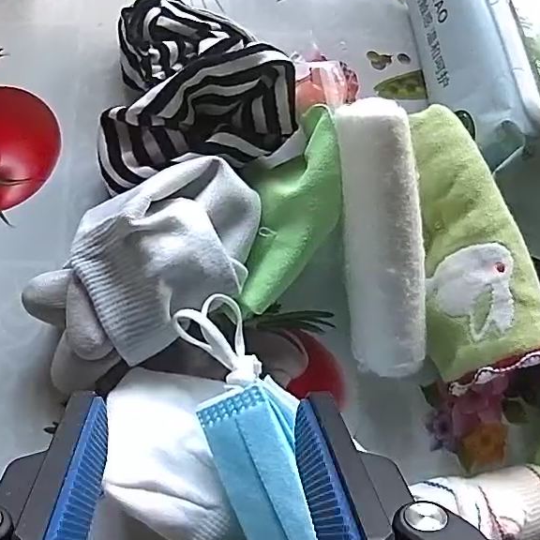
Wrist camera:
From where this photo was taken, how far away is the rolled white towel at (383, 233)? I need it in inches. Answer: 8 inches
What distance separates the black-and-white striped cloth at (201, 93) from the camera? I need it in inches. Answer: 9 inches
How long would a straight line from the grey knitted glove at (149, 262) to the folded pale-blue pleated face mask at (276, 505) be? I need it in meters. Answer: 0.09 meters
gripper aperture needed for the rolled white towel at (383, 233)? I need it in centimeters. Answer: 3 centimeters
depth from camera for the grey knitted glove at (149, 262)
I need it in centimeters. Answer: 20 centimeters
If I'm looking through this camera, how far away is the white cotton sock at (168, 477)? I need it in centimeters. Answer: 18 centimeters
